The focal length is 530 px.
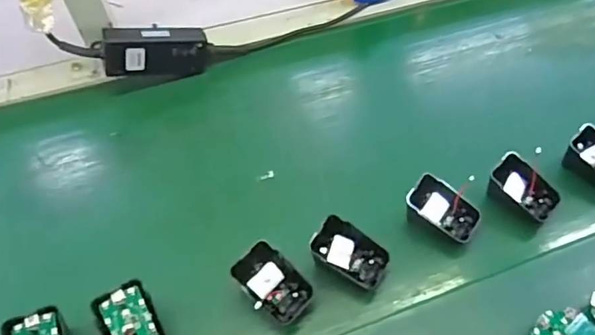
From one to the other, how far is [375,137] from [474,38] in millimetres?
234

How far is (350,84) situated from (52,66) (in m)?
0.384

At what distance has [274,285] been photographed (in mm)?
482

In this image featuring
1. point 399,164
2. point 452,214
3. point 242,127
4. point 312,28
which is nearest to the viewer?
point 452,214

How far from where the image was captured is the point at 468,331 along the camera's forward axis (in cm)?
44.3

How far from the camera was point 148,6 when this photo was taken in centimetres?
77.5

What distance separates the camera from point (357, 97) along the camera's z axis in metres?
0.627

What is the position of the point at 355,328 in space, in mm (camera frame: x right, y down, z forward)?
(52, 137, 464)

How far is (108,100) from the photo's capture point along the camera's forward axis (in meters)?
0.670

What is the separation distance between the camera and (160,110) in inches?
25.60

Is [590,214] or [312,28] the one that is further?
[312,28]

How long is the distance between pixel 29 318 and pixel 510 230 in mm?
422

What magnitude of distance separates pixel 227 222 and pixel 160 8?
0.384 m

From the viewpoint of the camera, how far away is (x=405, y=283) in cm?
49.2

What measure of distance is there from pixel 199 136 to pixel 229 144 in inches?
1.54

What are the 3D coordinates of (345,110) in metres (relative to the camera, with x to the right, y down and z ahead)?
(0.058, -0.069, 0.621)

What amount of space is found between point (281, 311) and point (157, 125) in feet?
0.903

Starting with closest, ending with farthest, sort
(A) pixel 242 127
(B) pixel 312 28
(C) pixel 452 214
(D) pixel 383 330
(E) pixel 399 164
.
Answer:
(D) pixel 383 330 < (C) pixel 452 214 < (E) pixel 399 164 < (A) pixel 242 127 < (B) pixel 312 28

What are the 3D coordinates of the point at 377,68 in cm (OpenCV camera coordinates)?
(10.5, -12.9, 66.9)

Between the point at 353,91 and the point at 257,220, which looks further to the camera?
the point at 353,91

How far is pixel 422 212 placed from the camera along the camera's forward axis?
0.506m

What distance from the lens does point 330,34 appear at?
736 mm

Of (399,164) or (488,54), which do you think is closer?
(399,164)
